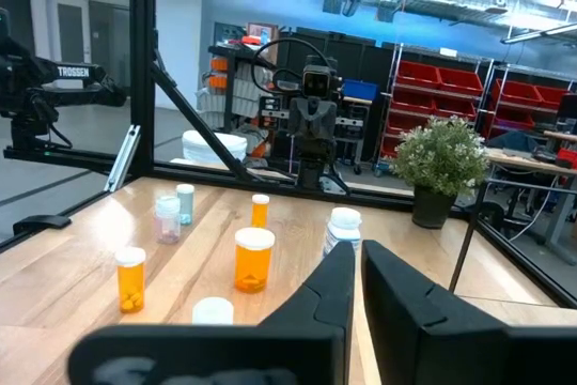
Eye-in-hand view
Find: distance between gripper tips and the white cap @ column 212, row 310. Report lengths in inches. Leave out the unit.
8.2
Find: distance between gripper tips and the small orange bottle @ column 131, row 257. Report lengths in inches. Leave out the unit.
11.6
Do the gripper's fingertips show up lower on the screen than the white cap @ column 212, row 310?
no
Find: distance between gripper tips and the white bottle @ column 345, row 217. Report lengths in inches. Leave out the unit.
14.1
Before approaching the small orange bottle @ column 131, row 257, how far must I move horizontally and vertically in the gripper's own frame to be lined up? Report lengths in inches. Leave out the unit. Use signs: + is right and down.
[-7.6, 4.6]
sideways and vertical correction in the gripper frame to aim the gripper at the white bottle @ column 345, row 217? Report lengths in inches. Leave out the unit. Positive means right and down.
[0.8, 5.4]
